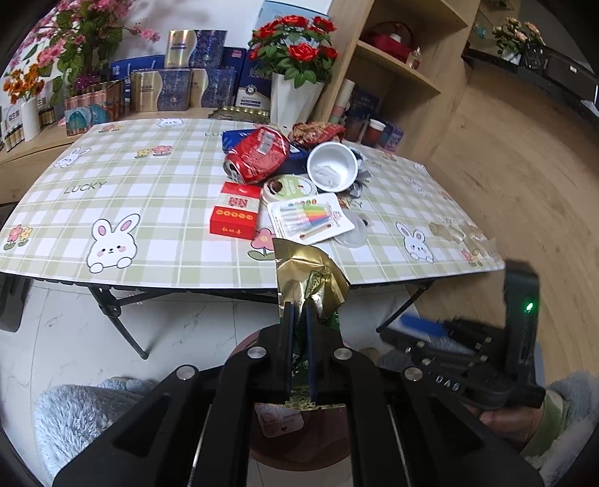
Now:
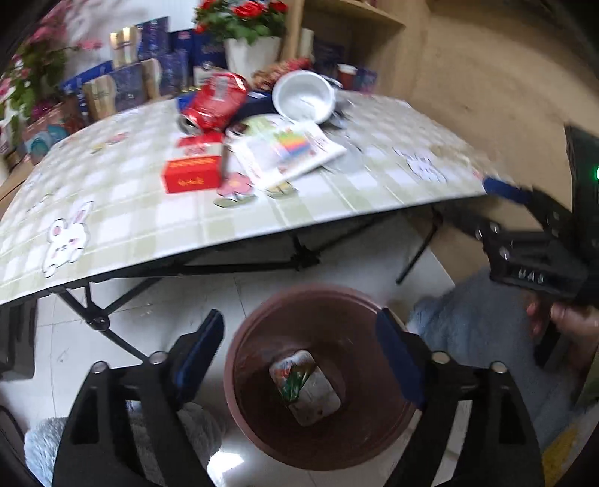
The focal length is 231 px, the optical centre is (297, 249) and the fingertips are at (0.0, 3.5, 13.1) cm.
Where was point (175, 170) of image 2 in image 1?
[220, 217]
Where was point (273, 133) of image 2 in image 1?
[301, 201]
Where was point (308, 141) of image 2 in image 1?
[327, 214]
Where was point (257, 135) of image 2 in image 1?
[289, 199]
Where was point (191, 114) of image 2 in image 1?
[236, 161]
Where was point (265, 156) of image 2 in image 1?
[292, 222]
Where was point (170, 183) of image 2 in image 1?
[215, 227]
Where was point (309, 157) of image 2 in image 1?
[325, 229]
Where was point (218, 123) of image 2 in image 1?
[258, 176]
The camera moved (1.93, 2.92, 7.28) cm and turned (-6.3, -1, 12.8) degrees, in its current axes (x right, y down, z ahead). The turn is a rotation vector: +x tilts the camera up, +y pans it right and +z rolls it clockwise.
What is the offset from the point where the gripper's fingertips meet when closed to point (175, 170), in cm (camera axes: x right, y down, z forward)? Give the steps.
Match in image 1: (220, 217)
Lens distortion: too large to triangulate
Estimated depth ≈ 18.4 cm
Right of the camera ≈ -11.4 cm
Down from the camera ≈ -7.3 cm
From the fingertips = (right, down, depth) - fingertips = (-11.4, -7.3, 18.4) - (0.0, 3.5, 13.1) = (-11.4, -10.8, 5.3) cm
Between the fingers? no
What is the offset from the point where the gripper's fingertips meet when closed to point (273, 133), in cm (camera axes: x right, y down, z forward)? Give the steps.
Match in image 1: (301, 201)
Lens distortion: too large to triangulate
Estimated depth ≈ 23.5 cm
Right of the camera ≈ -2.7 cm
Down from the camera ≈ -13.0 cm
From the fingertips = (right, down, depth) - fingertips = (-2.7, -13.0, 23.5) - (0.0, 3.5, 13.1) = (-2.7, -16.5, 10.4) cm
Between the fingers? no
